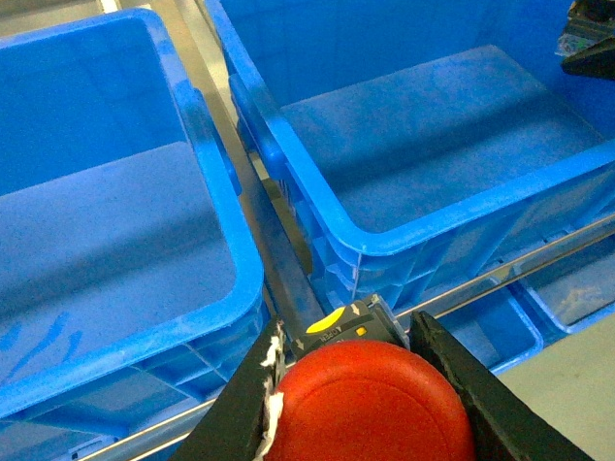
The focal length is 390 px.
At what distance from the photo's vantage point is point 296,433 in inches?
2.66

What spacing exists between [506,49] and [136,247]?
1.862 ft

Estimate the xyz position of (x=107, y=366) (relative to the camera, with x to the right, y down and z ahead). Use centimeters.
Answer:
(-9.7, 6.6, 19.0)

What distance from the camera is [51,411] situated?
21.8 centimetres

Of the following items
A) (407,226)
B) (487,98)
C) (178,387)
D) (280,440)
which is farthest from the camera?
(487,98)

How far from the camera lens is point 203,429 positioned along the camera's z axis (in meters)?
0.064

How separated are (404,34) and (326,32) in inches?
4.65

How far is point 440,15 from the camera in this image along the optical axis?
507 millimetres

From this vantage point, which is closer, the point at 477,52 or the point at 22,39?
the point at 22,39

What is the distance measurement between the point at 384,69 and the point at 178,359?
46.3cm

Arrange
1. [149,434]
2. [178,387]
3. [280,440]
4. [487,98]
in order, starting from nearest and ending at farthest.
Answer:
[280,440], [178,387], [149,434], [487,98]

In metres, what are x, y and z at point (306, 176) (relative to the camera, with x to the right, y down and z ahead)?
(-0.001, -0.034, 0.251)

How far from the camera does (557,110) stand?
1.682 ft

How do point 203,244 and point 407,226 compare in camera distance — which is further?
point 203,244

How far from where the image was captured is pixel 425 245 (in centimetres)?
25.3

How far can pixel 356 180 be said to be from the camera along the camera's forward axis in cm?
46.1

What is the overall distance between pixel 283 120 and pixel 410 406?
24.3 centimetres

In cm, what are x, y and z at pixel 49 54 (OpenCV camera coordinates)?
(-23.0, -15.7, 36.0)

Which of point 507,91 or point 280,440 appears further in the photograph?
point 507,91

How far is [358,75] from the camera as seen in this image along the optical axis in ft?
1.741

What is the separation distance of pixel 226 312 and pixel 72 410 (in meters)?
0.118

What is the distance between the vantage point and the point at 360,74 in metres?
0.530

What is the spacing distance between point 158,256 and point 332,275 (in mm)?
203
